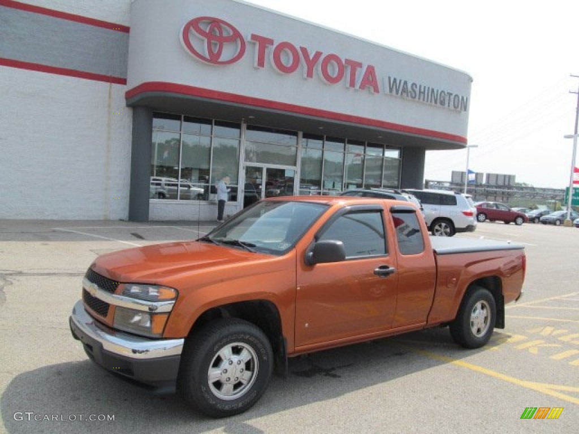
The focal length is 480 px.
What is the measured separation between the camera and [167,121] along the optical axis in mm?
17328

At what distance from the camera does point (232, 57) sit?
15.4m

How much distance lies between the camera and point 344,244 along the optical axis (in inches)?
176

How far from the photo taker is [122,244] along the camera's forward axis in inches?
448

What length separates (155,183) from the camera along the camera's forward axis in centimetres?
1716

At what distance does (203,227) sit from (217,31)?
6255 millimetres

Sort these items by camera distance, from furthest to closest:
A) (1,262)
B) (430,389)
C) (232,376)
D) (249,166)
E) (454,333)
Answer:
1. (249,166)
2. (1,262)
3. (454,333)
4. (430,389)
5. (232,376)

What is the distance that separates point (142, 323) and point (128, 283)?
1.07 ft

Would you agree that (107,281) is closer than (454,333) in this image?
Yes

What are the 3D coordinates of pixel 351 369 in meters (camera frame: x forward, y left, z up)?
(4.79, -0.61, -1.52)

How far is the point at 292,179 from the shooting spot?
20891 millimetres

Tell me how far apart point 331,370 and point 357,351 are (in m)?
0.72

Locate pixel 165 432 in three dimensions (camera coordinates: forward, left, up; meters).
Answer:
(3.38, 0.86, -1.50)

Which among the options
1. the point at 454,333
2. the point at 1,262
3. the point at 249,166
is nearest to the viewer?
the point at 454,333

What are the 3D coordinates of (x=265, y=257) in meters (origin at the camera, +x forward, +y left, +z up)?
(3.99, 0.20, -0.33)

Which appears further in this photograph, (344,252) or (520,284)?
(520,284)

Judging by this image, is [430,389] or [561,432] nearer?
[561,432]

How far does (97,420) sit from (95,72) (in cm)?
1463

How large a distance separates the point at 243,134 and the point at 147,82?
523 centimetres

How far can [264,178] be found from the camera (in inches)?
785

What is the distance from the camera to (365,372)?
4.74 metres

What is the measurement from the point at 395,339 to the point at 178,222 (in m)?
12.6

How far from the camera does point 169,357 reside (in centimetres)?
333
